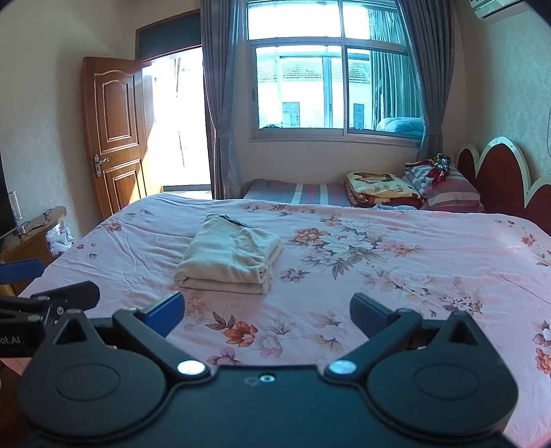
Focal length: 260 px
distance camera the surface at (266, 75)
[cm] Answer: Approximately 213 cm
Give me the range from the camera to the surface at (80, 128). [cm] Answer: Approximately 170 cm
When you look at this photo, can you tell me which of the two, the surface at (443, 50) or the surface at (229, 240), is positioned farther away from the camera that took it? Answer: The surface at (443, 50)
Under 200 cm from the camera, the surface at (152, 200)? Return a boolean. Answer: True
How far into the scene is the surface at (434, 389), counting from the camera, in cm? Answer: Approximately 4 cm
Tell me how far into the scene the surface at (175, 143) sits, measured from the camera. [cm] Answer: Approximately 319 cm
